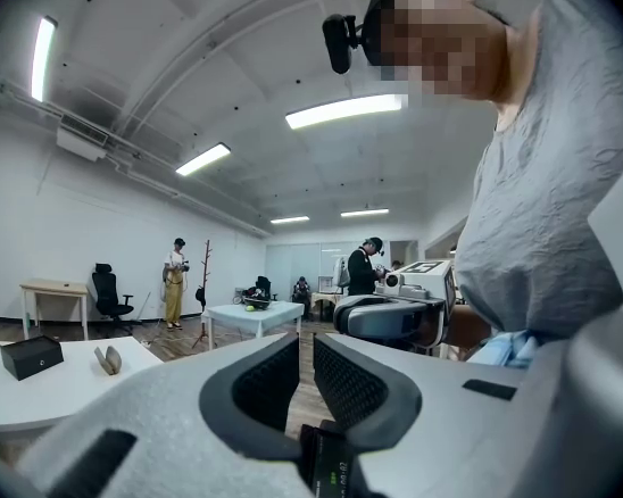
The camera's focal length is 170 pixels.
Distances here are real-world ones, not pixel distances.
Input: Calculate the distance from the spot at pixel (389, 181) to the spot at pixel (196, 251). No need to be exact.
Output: ~5.5 meters.
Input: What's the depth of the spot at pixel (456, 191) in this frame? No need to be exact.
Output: ~2.6 meters.
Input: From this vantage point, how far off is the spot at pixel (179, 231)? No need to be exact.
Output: ~3.6 meters.
